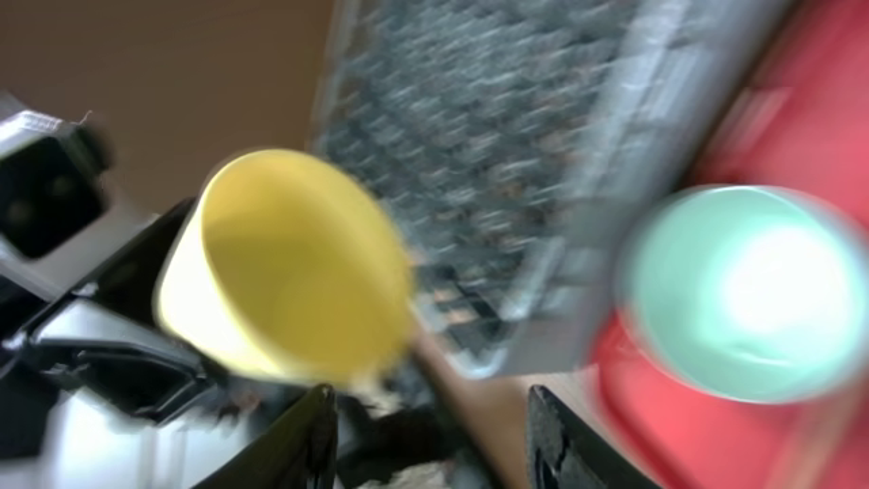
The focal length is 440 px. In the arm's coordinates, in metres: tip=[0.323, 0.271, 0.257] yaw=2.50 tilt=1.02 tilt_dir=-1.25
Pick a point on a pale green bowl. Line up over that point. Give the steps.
Pale green bowl: pixel (743, 284)
Where the gripper would land: (801, 327)
Gap right in the picture ≈ -0.029 m
Gap up in the picture ≈ 0.025 m
Picture right, in the arm's axes = (cos(yaw), sin(yaw)) = (cos(2.50), sin(2.50)) = (-0.801, 0.598)
Picture up, in the arm's axes = (-sin(yaw), cos(yaw)) = (-0.598, -0.801)
Move = gap right · picture right + gap up · picture up = -0.029 · (-0.801, 0.598) + 0.025 · (-0.598, -0.801) = (0.008, -0.037) m
New position = tip + move = (0.323, 0.271) + (0.008, -0.037) = (0.331, 0.234) m
Distance to move = √(0.008² + (-0.037)²) = 0.038 m
Lined up before the move (within 0.02 m)? 0.038 ≥ 0.02, so no
